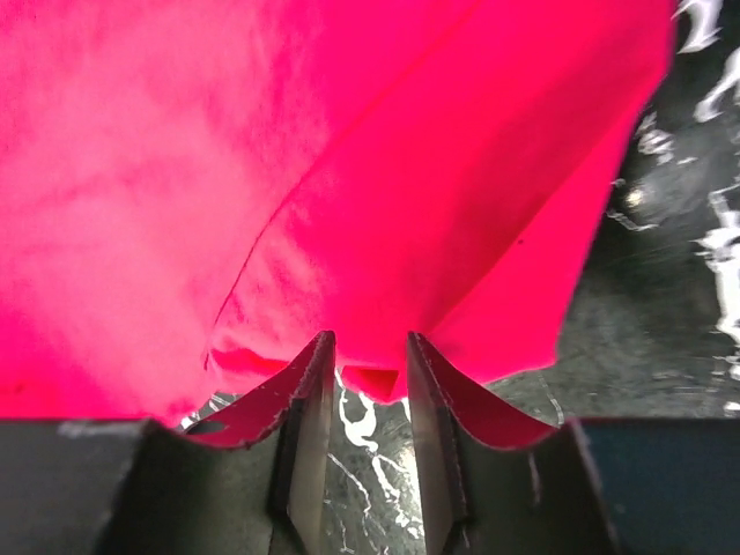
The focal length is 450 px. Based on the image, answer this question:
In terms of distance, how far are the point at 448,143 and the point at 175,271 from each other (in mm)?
147

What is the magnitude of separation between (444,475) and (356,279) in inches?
3.38

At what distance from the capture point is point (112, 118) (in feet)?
0.645

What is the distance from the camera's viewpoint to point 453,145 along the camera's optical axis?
0.134 m

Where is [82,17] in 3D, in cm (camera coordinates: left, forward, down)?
(11.9, 18.2, -10.8)

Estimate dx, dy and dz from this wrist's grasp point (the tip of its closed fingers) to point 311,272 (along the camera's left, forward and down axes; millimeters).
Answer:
(20, 4, -23)

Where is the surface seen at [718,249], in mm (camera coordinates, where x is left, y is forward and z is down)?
(-101, 132, -10)

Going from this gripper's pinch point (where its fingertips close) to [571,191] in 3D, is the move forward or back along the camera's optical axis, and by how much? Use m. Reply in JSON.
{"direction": "back", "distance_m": 0.021}

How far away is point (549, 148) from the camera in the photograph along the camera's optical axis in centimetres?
12.9

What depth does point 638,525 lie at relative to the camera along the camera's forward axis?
0.029 m

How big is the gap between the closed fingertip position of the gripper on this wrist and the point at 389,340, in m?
0.007

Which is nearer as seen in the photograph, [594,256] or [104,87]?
[594,256]

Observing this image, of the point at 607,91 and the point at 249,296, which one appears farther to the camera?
the point at 249,296

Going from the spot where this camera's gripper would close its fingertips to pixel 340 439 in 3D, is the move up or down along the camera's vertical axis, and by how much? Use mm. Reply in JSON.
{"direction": "down", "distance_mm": 63}

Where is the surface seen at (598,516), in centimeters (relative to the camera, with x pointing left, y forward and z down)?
(-1.5, 3.1, 1.6)

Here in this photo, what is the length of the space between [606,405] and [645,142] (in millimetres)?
94

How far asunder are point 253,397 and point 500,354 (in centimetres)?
8.2

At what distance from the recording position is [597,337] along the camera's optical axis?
0.157 meters

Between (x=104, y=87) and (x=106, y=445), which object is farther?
(x=104, y=87)

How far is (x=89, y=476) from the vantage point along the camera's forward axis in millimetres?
32

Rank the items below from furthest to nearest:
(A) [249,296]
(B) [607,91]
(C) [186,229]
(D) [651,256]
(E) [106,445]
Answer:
(C) [186,229], (A) [249,296], (D) [651,256], (B) [607,91], (E) [106,445]

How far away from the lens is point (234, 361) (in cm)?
18.0

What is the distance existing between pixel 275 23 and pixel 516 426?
142 millimetres

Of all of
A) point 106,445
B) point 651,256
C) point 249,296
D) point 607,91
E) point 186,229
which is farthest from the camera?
point 186,229

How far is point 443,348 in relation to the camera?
0.144 meters

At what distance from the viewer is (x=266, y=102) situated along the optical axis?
0.496 feet

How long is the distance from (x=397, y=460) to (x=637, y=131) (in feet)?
0.575
